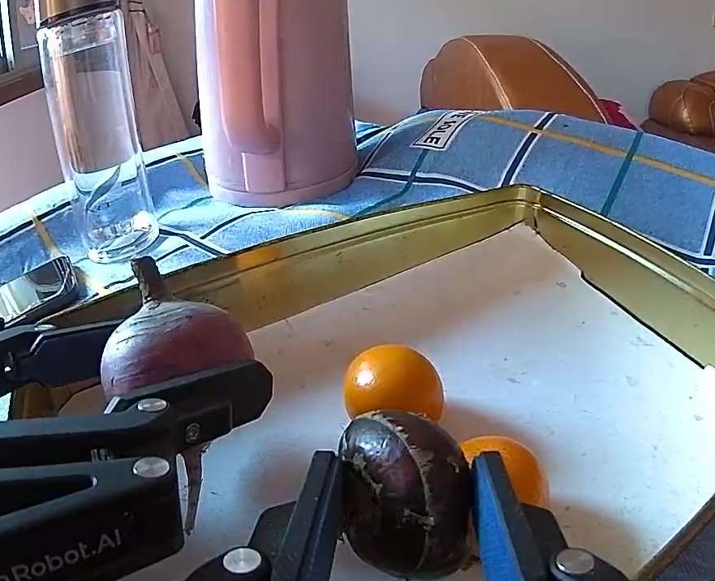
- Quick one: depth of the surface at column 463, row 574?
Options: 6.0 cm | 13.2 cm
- 13.2 cm
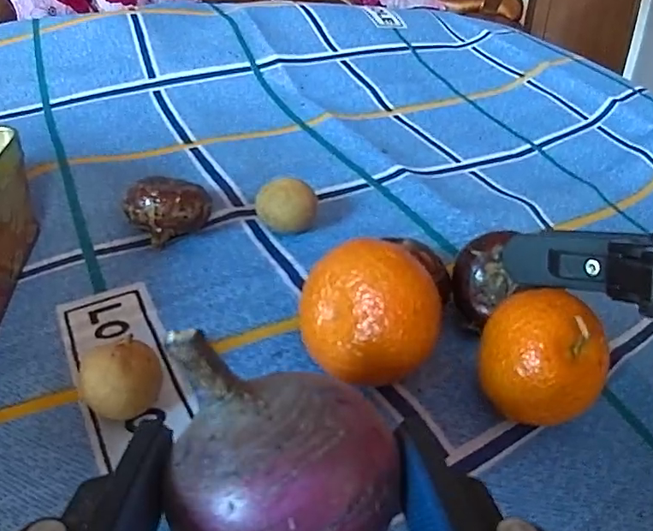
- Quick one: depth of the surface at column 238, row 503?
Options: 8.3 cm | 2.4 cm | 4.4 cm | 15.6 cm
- 8.3 cm
